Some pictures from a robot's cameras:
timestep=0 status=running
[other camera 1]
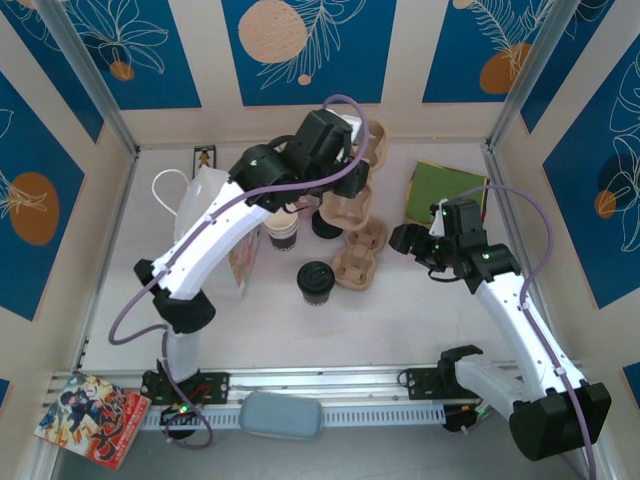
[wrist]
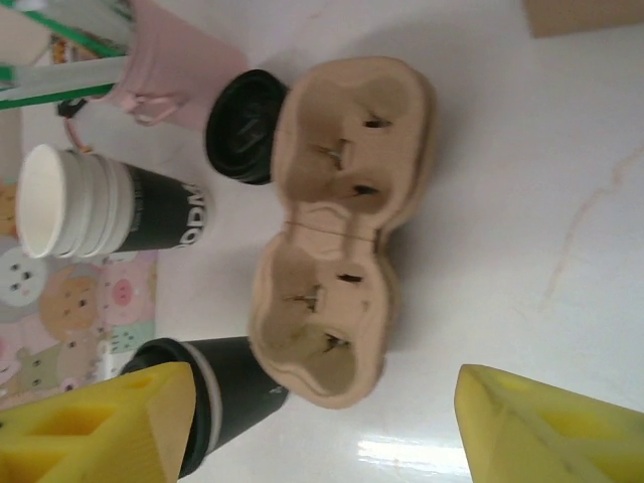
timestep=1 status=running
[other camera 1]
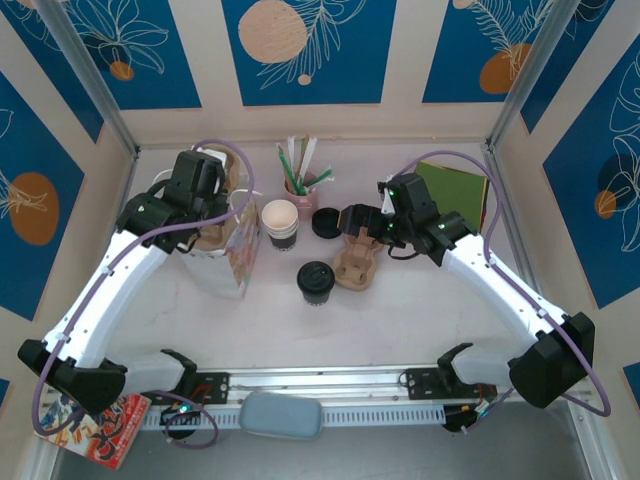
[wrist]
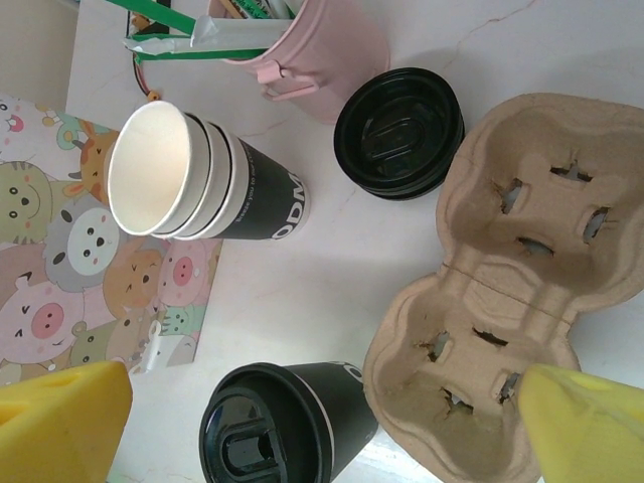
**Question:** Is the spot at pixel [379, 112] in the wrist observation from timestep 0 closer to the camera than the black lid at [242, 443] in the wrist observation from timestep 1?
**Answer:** no

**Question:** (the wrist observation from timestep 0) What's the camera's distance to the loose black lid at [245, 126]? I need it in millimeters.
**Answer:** 341 mm

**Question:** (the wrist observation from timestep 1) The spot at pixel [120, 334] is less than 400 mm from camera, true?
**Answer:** yes

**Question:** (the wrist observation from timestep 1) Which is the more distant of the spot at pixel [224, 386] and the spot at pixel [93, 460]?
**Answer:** the spot at pixel [224, 386]

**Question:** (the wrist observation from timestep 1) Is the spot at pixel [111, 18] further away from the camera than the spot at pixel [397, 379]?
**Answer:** yes

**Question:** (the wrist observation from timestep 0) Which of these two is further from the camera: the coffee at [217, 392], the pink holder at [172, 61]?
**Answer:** the pink holder

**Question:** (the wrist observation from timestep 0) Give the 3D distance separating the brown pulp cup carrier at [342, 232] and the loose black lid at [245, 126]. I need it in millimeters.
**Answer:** 160 mm

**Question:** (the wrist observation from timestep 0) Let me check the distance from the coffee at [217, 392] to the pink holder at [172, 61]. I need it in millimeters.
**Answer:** 253 mm

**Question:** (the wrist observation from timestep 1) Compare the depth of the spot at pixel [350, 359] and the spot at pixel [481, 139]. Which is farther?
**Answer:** the spot at pixel [350, 359]

